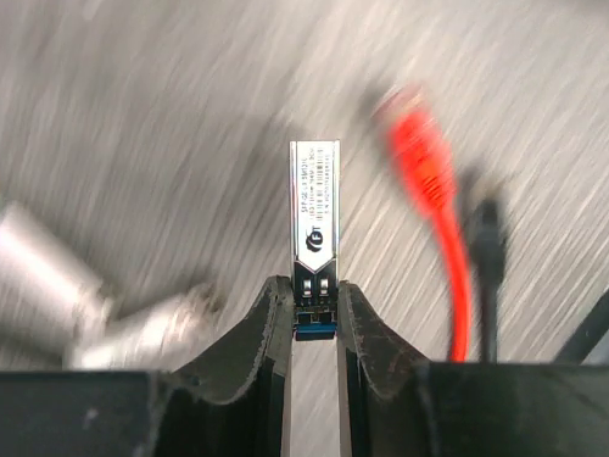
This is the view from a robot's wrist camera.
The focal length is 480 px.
The depth at the table at pixel x=179, y=83 is 5.6 inches.
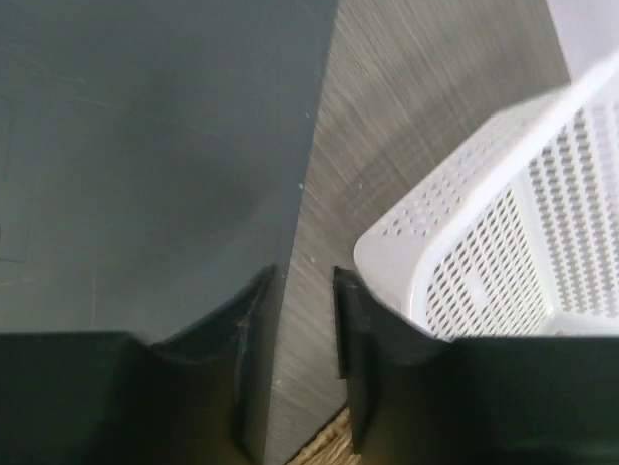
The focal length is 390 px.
The depth at the white perforated plastic basket at pixel x=515, y=220 is 15.5 inches.
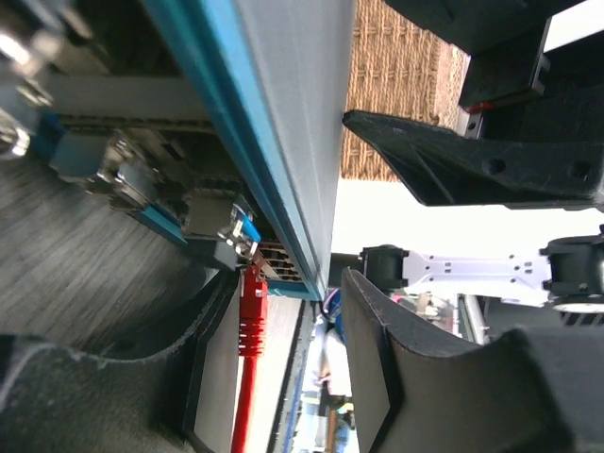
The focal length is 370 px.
The depth at the red plug at pixel x=252, y=306 is 5.1 inches.
